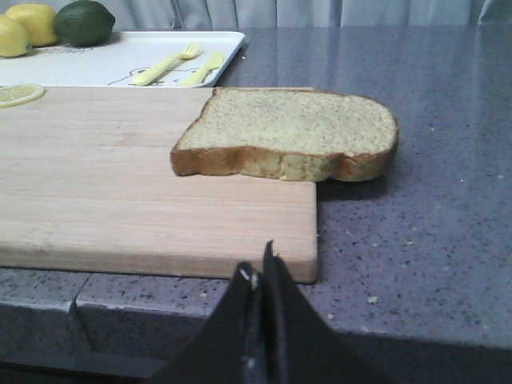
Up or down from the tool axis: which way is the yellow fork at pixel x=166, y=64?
up

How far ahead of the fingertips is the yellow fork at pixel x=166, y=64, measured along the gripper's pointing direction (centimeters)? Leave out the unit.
41.1

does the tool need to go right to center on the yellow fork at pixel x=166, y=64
no

